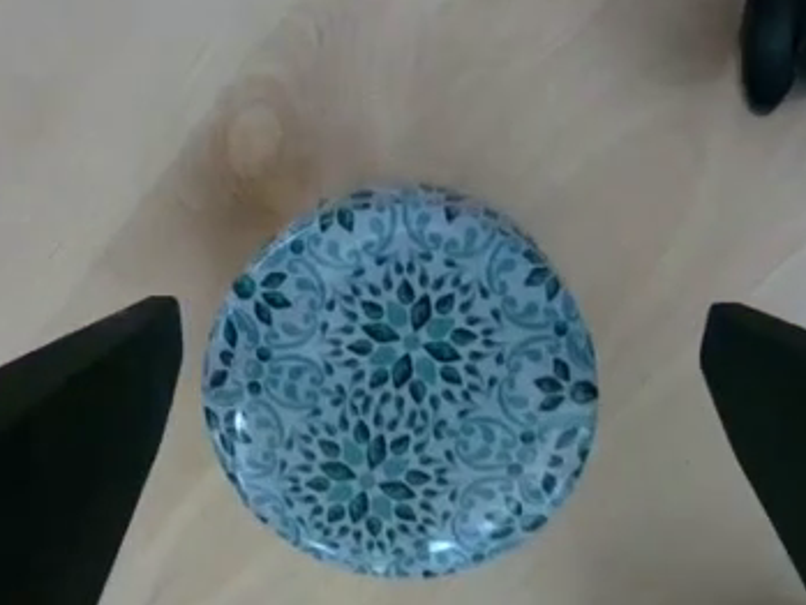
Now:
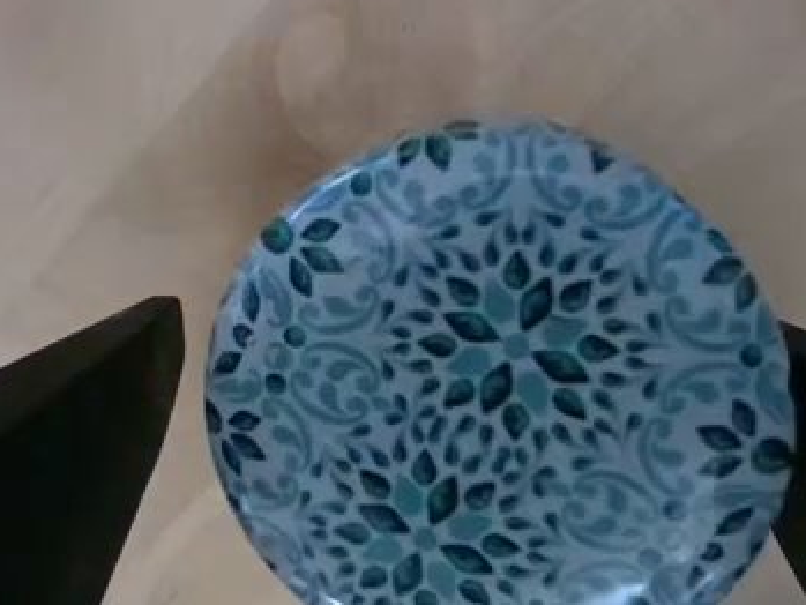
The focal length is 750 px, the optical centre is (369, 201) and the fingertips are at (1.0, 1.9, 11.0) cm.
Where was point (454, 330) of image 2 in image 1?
[370, 336]
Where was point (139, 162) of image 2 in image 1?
[127, 227]
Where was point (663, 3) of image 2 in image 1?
[510, 81]
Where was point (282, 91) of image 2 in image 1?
[235, 165]
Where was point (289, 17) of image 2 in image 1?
[235, 109]
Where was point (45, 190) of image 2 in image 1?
[53, 254]
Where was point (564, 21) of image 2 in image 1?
[439, 100]
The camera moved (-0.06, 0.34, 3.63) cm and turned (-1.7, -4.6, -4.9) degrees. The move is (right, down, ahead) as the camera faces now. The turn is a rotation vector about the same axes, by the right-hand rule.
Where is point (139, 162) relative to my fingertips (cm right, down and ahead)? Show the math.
In image 1: (127, 227)
Lens distortion: small
Without the rotation = (127, 227) rotated by (1.7, 4.6, 4.9) degrees = (192, 187)
Shift in x = 192 - 139 = 53 px
Pixels from centre = 192 - 369 = -177 px
Depth = (focal length · move right - pixels from centre · move ahead) / shift = (750 · (-0.06) - (-177) · 3.63) / 53 = (-45 - (-642.51)) / 53 = 597.51 / 53 = 11.3 cm
Right of the camera = (x - centre x) · depth / focal length = (139 - 369) · 11.3 / 750 = -3.5 cm
Down from the camera = (y - centre y) · depth / focal length = (162 - 201) · 11.3 / 750 = -0.6 cm
Offset = (right, down, depth) - fingertips = (-3.5, -0.6, 11.3) - (1.0, 1.9, 11.0) = (-4.5, -2.5, 0.3) cm
Between the fingers? no
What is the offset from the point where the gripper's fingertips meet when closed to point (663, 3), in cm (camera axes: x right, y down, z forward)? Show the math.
In image 1: (510, 81)
Lens distortion: small
Without the rotation = (510, 81) rotated by (1.7, 4.6, 4.9) degrees = (585, 71)
Shift in x = 585 - 663 = -78 px
Pixels from centre = 585 - 369 = 216 px
Depth = (focal length · move right - pixels from centre · move ahead) / shift = (750 · (-0.06) - 216 · 3.63) / (-78) = (-45 - 784.08) / (-78) = -829.08 / (-78) = 10.6 cm
Right of the camera = (x - centre x) · depth / focal length = (663 - 369) · 10.6 / 750 = 4.2 cm
Down from the camera = (y - centre y) · depth / focal length = (3 - 201) · 10.6 / 750 = -2.8 cm
Offset = (right, down, depth) - fingertips = (4.2, -2.8, 10.6) - (1.0, 1.9, 11.0) = (3.2, -4.7, -0.4) cm
Between the fingers? no
